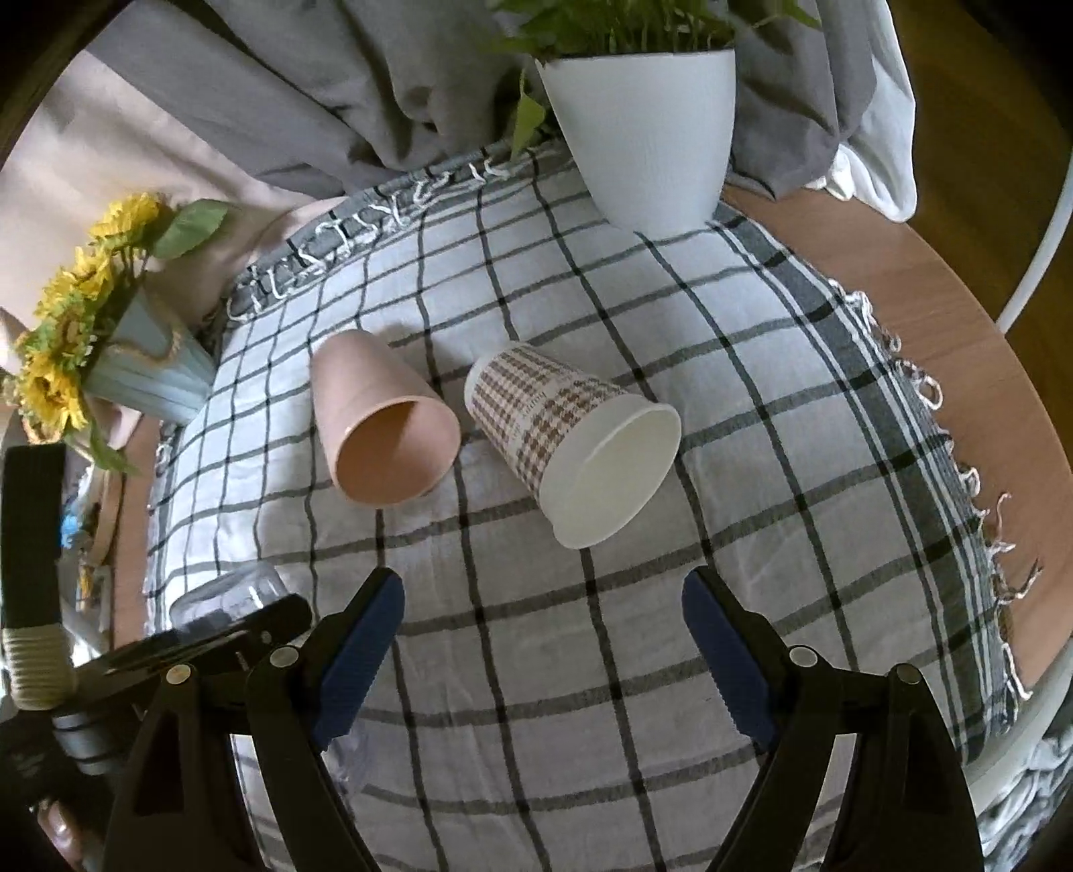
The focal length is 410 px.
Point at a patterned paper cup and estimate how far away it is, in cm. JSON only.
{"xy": [590, 449], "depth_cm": 15.2}
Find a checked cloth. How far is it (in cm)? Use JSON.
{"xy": [545, 719], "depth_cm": 17.3}
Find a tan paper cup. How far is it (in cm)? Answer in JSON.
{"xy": [389, 437], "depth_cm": 23.6}
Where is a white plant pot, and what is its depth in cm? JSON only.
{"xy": [646, 125], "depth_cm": 19.1}
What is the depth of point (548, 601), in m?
0.198
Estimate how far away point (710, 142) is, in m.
0.207
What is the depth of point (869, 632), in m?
0.145
